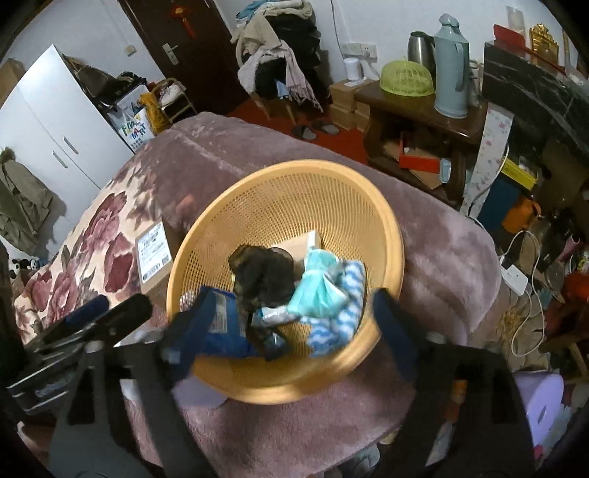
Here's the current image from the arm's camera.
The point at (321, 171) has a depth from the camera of 26 cm.
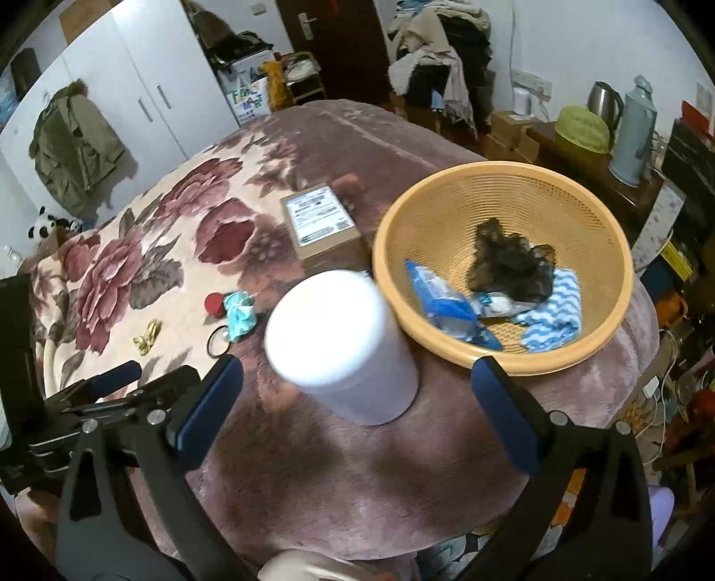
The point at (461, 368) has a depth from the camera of 27 cm.
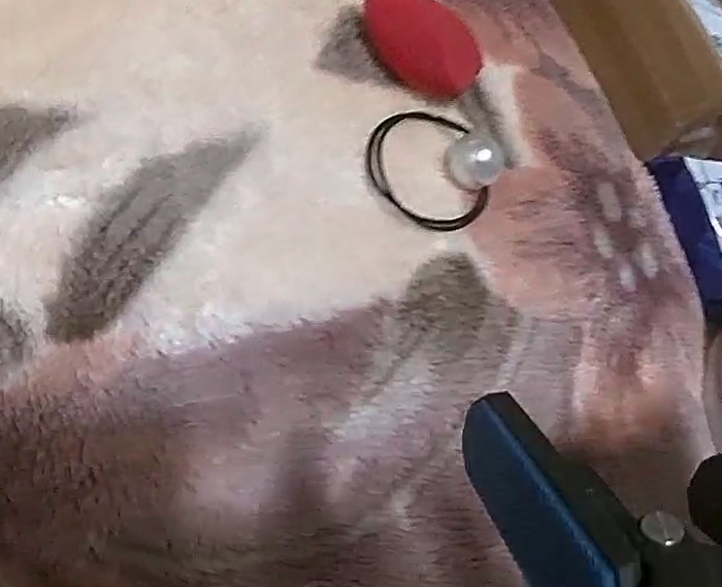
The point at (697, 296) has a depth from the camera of 32 cm.
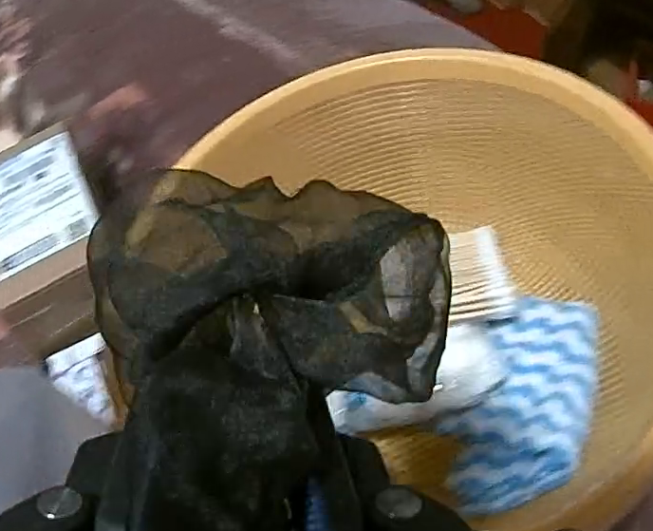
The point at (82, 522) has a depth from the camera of 7 cm.
